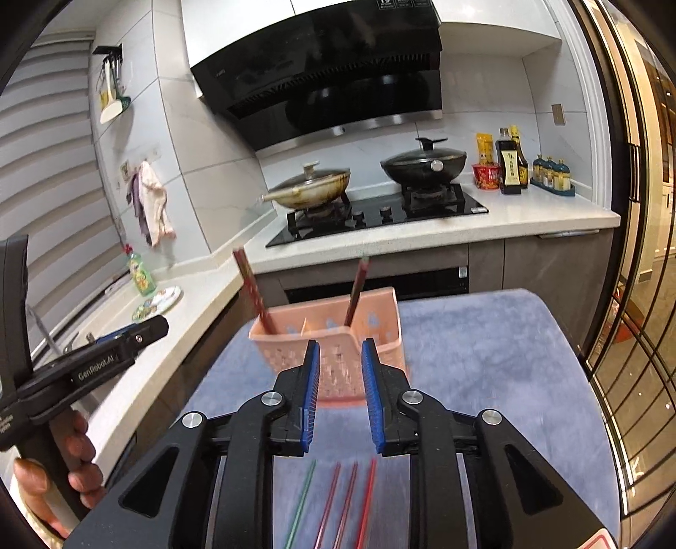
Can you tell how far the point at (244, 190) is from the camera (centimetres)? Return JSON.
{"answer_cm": 107}
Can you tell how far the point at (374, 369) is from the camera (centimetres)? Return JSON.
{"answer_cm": 10}
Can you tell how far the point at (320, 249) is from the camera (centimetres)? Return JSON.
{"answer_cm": 75}
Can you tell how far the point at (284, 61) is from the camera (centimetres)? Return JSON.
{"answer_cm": 65}
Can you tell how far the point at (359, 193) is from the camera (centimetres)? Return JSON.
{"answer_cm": 119}
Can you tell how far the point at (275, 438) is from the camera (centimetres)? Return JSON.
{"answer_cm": 6}
